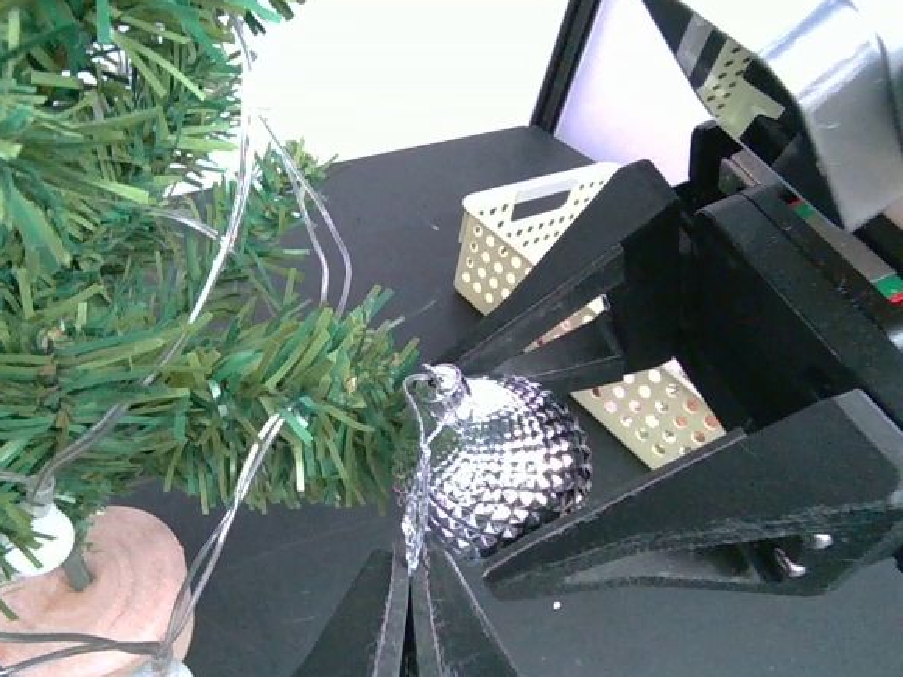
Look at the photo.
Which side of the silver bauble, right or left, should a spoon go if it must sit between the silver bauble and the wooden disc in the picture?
Left

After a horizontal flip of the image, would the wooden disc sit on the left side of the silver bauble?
No

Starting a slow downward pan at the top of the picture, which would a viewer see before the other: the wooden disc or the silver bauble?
The silver bauble

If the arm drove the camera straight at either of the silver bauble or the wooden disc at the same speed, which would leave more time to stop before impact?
The wooden disc

